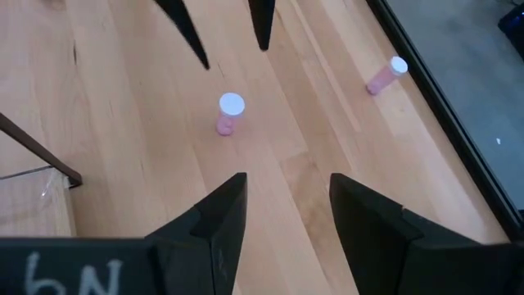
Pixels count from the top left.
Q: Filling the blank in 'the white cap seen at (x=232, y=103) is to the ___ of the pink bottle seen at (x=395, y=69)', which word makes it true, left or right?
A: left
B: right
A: A
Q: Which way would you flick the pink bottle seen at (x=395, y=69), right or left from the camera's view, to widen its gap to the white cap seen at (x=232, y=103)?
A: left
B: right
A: B
